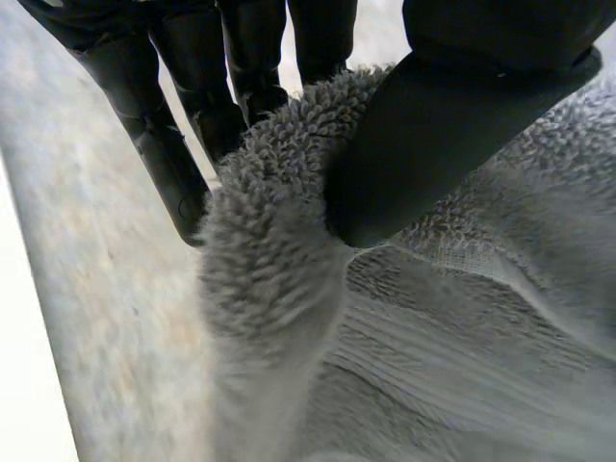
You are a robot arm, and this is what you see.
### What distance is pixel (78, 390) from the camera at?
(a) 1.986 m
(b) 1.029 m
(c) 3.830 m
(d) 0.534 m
d

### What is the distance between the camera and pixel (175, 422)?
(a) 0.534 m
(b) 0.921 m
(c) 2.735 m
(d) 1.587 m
a

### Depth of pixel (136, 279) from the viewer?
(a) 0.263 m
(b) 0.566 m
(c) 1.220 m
b

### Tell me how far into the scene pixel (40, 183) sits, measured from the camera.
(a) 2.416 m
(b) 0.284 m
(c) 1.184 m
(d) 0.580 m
d

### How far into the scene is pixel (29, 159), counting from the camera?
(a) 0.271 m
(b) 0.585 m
b

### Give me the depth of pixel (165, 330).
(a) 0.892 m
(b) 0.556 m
b

